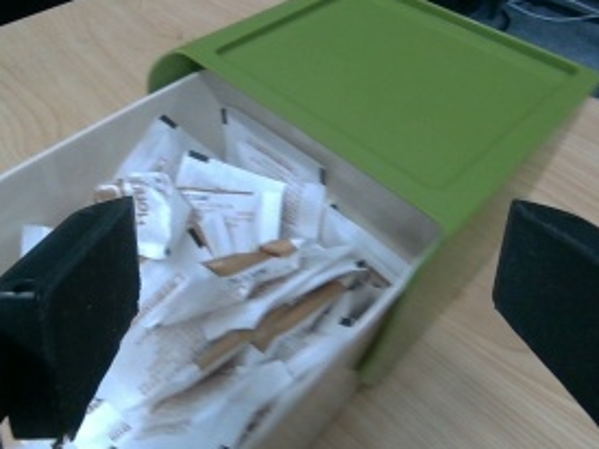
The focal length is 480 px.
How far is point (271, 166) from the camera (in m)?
0.230
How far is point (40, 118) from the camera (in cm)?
37.5
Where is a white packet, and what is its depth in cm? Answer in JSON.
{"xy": [258, 151], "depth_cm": 23.3}
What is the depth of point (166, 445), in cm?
16.1
